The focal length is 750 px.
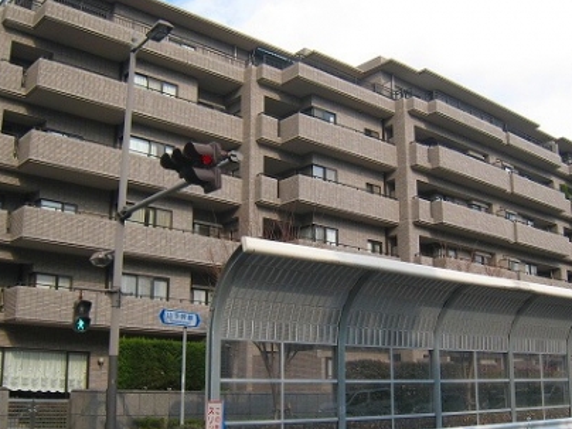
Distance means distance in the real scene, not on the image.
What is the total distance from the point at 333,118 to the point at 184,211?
35.2ft

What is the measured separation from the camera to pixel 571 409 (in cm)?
2184

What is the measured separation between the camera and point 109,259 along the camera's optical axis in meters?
16.5

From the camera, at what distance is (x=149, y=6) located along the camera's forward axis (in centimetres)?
3466

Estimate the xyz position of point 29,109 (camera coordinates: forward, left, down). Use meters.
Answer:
(29.94, 10.14, -4.14)

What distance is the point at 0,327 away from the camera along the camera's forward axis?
2747 cm

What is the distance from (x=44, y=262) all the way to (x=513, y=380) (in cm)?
1790

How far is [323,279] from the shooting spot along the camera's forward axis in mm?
15023

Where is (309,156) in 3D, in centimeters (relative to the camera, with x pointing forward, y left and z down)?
(3748, -118, -292)

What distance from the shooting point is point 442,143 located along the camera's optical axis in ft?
147

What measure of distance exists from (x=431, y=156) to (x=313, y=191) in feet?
31.0

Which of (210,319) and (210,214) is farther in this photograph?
(210,214)

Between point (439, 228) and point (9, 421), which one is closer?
point (9, 421)

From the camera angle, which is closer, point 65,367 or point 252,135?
point 65,367

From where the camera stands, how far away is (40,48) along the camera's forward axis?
30840mm

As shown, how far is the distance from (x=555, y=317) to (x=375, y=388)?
744cm

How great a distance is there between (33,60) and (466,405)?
22.7 m

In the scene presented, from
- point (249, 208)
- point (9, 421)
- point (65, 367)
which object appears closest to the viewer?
point (9, 421)

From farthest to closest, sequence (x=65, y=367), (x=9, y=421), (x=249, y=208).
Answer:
1. (x=249, y=208)
2. (x=65, y=367)
3. (x=9, y=421)

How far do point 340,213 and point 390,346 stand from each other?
20389mm

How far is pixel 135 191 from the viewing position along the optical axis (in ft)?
104

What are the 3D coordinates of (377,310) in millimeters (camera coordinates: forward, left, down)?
(16302, -2009, 2116)

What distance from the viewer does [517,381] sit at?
65.9 ft
